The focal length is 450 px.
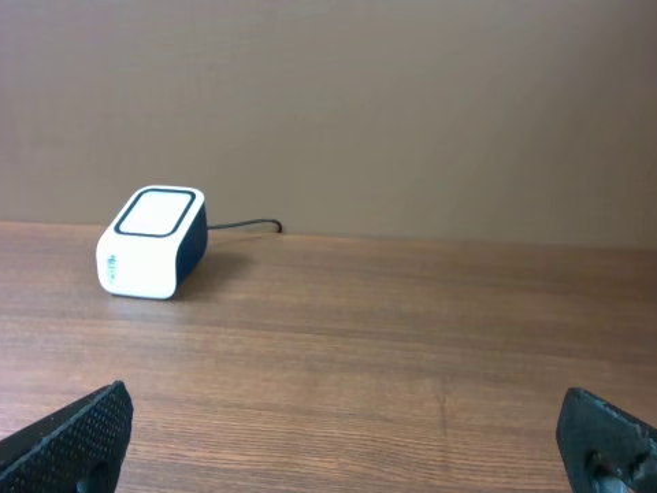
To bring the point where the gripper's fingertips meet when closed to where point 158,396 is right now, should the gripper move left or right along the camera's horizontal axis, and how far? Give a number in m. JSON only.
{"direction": "left", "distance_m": 0.137}

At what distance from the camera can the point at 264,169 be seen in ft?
1.996

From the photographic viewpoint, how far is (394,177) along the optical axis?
0.597 m

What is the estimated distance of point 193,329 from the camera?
0.433 m

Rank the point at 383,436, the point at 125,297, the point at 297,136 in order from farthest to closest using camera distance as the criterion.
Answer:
the point at 297,136 → the point at 125,297 → the point at 383,436

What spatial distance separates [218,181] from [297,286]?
0.213 metres

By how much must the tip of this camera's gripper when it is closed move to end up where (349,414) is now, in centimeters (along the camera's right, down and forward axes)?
(1.3, 9.3, 24.1)

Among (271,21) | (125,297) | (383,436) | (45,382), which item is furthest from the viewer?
(271,21)

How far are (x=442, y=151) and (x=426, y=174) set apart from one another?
37 mm

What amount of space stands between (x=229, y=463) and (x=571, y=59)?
558mm

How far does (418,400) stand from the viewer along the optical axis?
34.8 cm

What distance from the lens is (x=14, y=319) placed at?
44.6 centimetres

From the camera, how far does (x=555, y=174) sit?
1.894 feet

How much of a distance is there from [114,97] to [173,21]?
128 mm

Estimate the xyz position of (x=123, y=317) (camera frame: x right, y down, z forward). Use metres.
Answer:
(-0.205, 0.071, 0.452)

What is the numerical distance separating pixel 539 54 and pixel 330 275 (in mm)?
364

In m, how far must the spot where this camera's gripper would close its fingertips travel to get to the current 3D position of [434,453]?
0.245

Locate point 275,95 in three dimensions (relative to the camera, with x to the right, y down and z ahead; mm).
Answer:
(-66, -191, 564)

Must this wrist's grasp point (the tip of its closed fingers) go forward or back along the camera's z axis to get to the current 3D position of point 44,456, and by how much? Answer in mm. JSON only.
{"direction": "back", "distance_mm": 25}

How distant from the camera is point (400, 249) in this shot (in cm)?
59.7

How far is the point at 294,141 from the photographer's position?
0.588 metres

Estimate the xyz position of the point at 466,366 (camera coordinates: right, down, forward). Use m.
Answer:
(0.121, 0.105, 0.386)

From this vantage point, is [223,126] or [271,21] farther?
[223,126]

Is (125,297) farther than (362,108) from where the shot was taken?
No

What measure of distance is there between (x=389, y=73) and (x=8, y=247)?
0.542 m

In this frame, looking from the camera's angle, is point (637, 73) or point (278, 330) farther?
point (637, 73)

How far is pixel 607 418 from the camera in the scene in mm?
76
